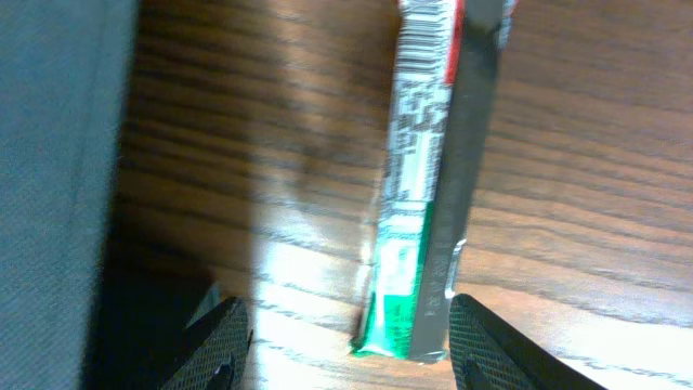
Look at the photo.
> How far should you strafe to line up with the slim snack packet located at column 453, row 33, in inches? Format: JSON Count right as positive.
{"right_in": 1.2}
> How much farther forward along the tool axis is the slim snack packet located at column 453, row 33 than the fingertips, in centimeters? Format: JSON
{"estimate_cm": 3.1}
